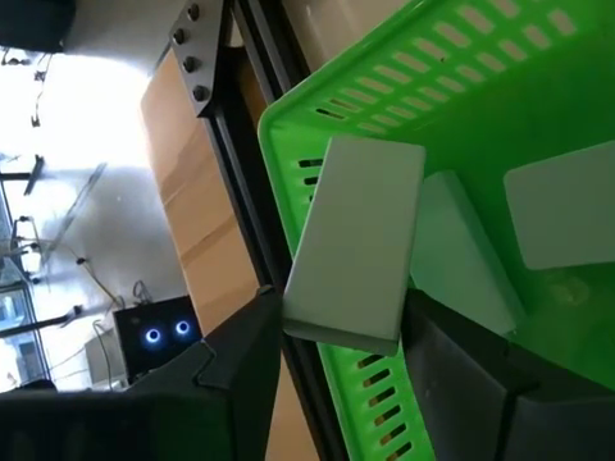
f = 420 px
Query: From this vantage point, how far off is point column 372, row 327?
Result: Approx. 3.8 in
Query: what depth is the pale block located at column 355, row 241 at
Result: Approx. 4.2 in
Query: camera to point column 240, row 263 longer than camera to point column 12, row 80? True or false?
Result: False
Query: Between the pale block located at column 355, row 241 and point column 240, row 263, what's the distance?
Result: Approx. 7.6 in
